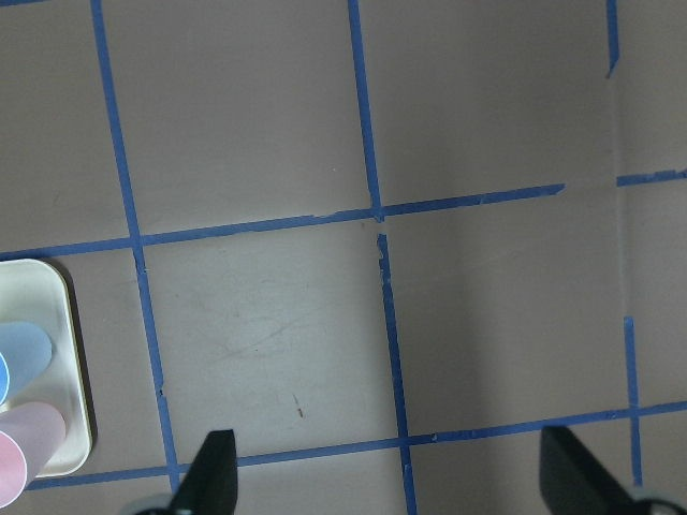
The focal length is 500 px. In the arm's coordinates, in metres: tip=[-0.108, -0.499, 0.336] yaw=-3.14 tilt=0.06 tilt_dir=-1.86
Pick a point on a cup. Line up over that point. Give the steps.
Cup: at (32, 428)
Spot straight below the gripper: (356, 298)
Error right in the image ~ -0.305 m
Error up in the image ~ -0.111 m
Image right, in the arm's axes = (cos(yaw), sin(yaw)) = (cos(-3.14), sin(-3.14)) = (-1.000, -0.002)
Image up, in the arm's axes = (-sin(yaw), cos(yaw)) = (0.002, -1.000)
Move = error right * image right + error up * image up = -0.305 * (-1.000, -0.002) + (-0.111) * (0.002, -1.000) = (0.305, 0.112) m
Goal = tip + move = (-0.108, -0.499) + (0.305, 0.112) = (0.197, -0.387) m
Distance to move = sqrt(0.305**2 + 0.112**2) = 0.325 m
Lined up to begin with (within 0.02 m)? 0.325 >= 0.02, so no
